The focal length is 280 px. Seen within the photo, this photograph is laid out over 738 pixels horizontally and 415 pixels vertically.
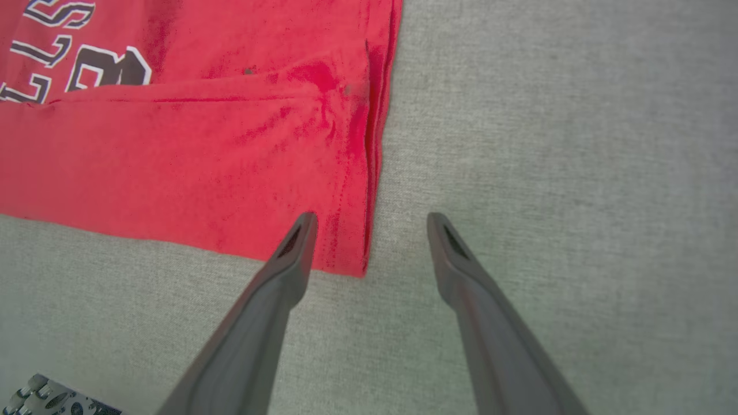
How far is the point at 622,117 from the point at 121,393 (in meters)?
0.318

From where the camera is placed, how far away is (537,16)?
140mm

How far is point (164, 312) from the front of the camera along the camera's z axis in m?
0.157

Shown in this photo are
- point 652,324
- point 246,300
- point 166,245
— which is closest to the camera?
point 246,300

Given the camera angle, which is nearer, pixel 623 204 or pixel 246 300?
pixel 246 300

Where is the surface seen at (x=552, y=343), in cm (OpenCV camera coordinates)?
(8.2, 6.3, 12.4)

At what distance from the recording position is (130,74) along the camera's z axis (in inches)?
6.71

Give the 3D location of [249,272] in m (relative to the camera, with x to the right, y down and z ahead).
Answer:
(-0.063, 0.036, 0.148)

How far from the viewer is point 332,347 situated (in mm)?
139

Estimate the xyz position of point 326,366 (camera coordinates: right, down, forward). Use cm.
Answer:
(-2.1, 8.1, 13.9)

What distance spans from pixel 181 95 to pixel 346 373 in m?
0.176

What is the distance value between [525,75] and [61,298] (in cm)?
30.5

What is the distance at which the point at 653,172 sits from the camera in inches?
4.84

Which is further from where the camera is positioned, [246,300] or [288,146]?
[288,146]

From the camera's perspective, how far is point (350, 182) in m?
0.138

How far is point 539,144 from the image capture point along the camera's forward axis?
131 mm

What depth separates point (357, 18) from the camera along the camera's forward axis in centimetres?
15.2

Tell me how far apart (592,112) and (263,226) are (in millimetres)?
170

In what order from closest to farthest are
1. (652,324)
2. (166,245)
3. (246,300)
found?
(246,300) < (652,324) < (166,245)

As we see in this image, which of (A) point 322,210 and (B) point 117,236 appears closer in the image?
(A) point 322,210

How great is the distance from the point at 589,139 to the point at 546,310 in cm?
8.1

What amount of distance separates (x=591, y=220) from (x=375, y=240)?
0.098 metres

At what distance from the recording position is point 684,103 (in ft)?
0.408
